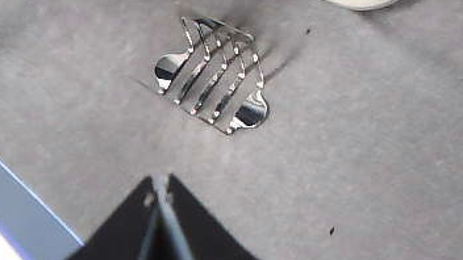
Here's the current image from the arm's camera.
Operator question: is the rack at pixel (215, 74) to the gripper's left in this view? no
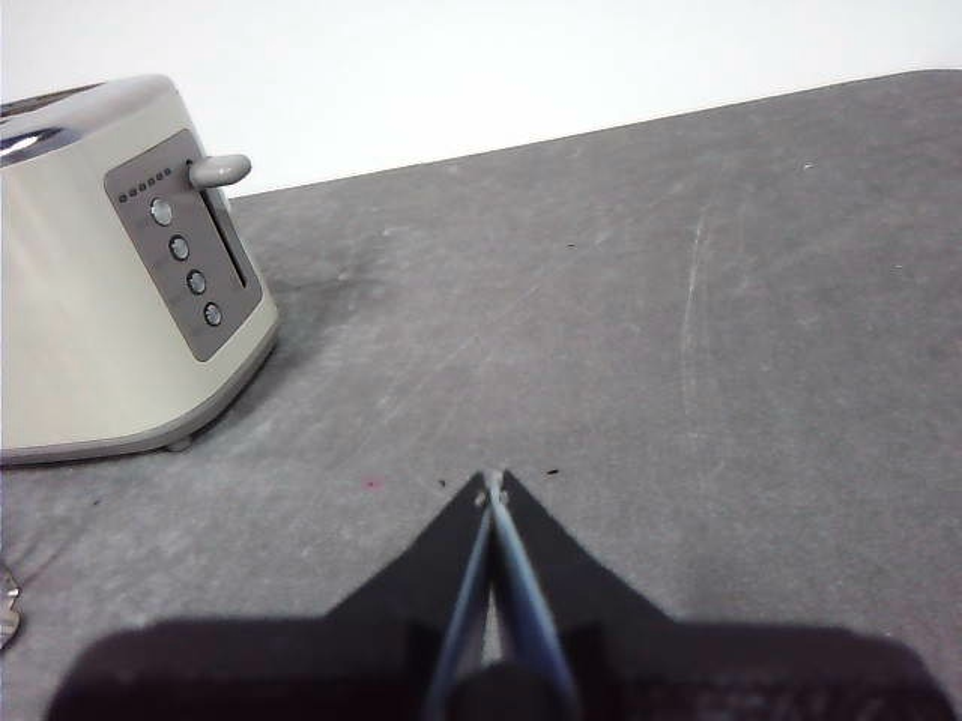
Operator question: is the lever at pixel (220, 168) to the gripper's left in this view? yes
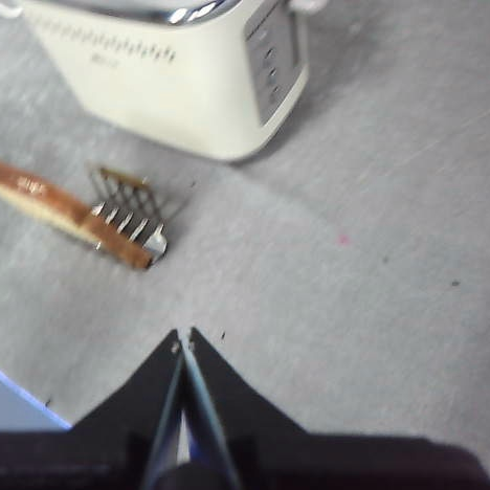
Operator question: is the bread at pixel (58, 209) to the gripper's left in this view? yes
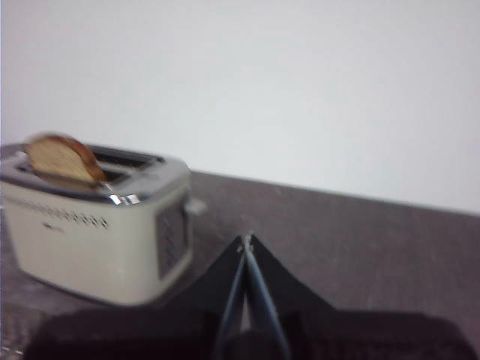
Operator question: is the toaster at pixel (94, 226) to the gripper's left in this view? yes
